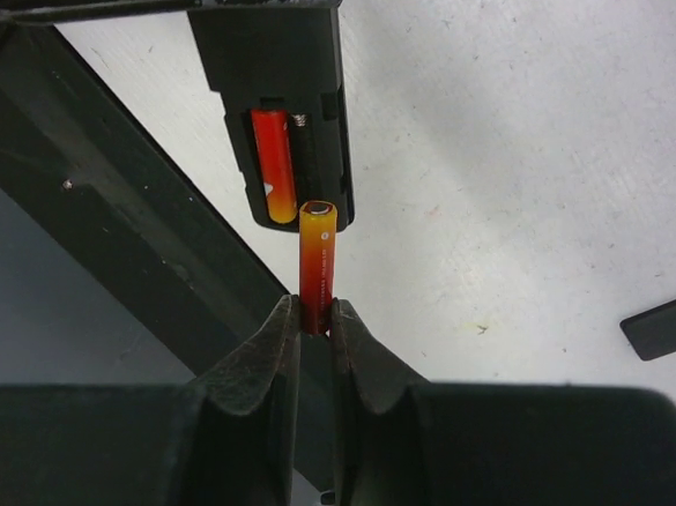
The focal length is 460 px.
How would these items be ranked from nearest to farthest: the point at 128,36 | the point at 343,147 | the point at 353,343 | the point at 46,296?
the point at 353,343 → the point at 343,147 → the point at 128,36 → the point at 46,296

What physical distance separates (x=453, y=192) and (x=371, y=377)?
22.9cm

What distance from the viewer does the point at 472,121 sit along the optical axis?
0.266m

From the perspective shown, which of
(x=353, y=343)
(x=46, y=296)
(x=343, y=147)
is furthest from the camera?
(x=46, y=296)

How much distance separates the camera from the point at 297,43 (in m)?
0.111

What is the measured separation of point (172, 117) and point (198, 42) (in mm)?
195

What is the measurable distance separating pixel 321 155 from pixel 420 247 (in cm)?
18.9

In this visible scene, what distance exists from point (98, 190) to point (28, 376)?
0.752 feet

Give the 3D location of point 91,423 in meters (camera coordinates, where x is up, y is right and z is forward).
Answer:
(-0.012, -0.017, 0.031)

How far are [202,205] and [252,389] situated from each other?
0.889 feet

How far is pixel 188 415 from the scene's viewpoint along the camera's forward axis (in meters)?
0.032

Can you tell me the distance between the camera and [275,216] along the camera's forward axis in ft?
0.517

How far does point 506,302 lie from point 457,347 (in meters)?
0.054

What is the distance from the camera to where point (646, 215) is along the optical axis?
0.277 meters

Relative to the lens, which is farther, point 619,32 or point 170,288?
point 170,288

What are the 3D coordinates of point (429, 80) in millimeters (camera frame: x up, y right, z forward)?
(98, 52, 258)

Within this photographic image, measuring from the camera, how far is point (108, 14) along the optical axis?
98mm

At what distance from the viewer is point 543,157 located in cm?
27.0

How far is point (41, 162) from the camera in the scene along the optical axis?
1.070ft

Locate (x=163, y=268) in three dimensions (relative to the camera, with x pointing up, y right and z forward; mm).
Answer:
(-12, -139, 358)

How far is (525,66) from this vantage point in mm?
247

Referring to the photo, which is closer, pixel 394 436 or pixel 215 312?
pixel 394 436
